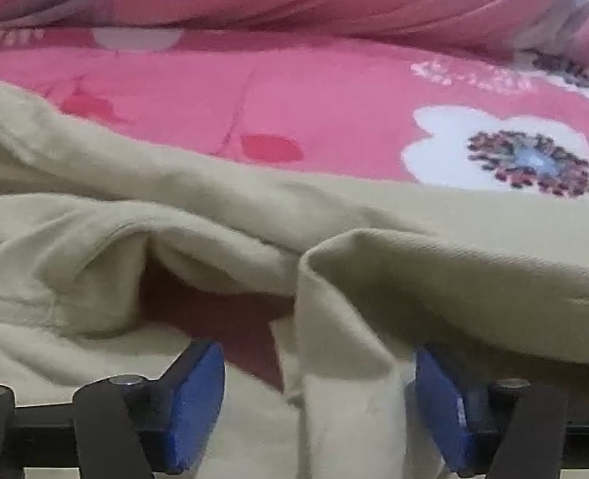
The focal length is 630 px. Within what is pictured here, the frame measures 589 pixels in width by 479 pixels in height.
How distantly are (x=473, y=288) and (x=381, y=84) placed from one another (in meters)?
0.446

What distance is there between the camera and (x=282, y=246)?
20.1cm

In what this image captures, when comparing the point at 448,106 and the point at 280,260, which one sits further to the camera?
the point at 448,106

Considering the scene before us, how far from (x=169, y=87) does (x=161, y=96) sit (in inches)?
0.79

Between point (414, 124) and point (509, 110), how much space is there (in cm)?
14.8

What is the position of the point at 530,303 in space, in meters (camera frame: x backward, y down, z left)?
(-0.157, 0.017, -0.062)

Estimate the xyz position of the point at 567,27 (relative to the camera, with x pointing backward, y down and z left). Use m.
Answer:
(-0.792, -0.297, -0.384)

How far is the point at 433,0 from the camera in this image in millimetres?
664

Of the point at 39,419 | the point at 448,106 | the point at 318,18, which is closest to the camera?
the point at 39,419

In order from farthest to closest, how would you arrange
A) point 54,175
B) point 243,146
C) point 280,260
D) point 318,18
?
point 318,18 > point 243,146 > point 54,175 > point 280,260

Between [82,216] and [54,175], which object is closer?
[82,216]

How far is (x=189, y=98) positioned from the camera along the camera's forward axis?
485mm

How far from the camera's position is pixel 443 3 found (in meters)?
0.669

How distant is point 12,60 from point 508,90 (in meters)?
0.519

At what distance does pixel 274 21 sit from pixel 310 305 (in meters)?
0.531

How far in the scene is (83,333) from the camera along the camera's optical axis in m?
0.212

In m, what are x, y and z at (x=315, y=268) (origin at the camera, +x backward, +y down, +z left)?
(-0.183, 0.008, -0.006)

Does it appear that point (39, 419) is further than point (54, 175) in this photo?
No

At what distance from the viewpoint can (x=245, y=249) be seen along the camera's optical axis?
197 millimetres

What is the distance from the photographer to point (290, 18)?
0.647m

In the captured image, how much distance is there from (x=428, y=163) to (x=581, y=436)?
37.6 centimetres

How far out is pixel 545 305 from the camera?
15.5 centimetres

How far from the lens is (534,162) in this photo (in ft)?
1.601
